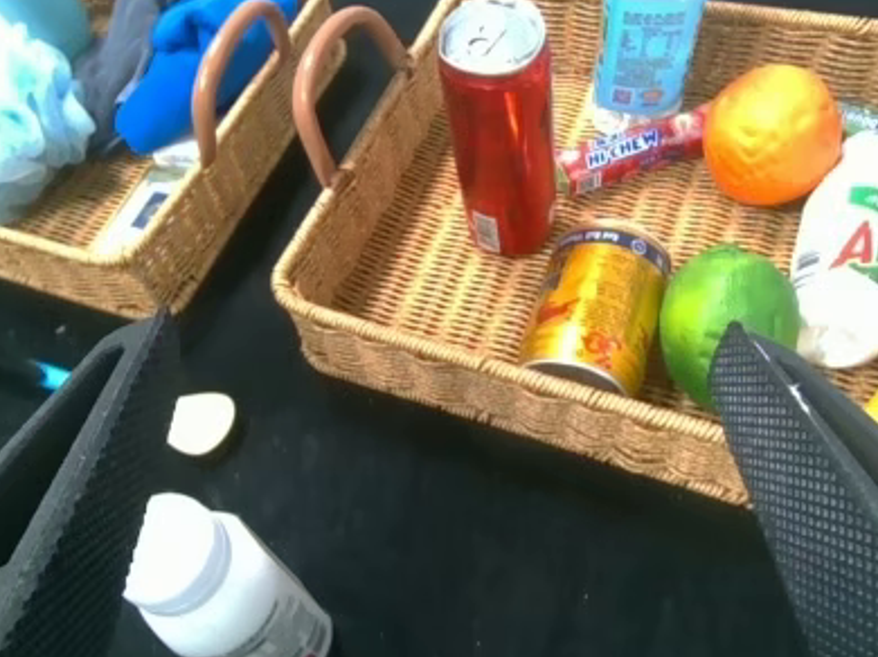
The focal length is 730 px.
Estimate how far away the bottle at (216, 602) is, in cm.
26.3
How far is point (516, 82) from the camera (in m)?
0.35
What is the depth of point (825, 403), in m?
0.10
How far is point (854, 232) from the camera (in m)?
0.38
